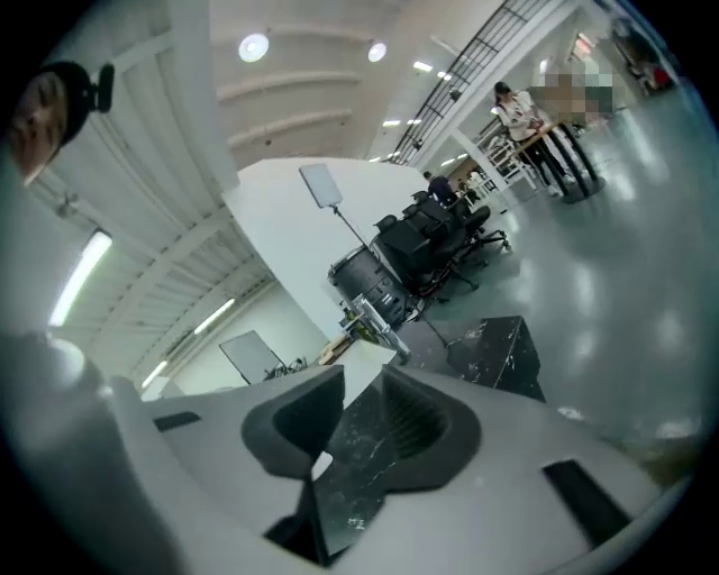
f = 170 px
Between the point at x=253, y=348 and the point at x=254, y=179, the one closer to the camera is the point at x=254, y=179.
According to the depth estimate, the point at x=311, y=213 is 7.4 feet from the camera.
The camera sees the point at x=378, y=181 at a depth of 9.9 feet.
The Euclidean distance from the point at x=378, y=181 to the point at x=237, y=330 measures 16.9 feet.
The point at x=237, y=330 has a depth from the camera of 13.3 feet.
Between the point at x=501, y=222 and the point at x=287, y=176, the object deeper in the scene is the point at x=287, y=176.
